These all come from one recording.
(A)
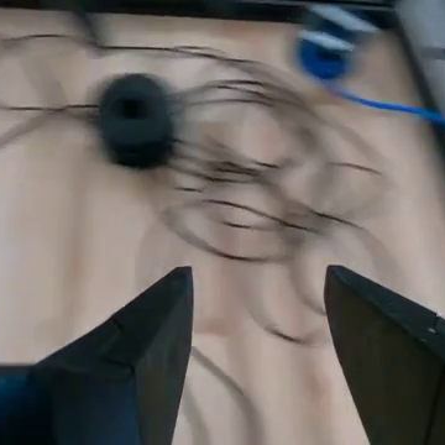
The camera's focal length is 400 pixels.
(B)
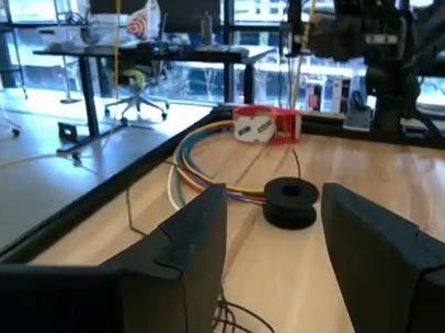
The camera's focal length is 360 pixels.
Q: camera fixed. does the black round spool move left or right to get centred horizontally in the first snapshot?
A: Right.
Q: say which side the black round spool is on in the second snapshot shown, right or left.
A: Right.
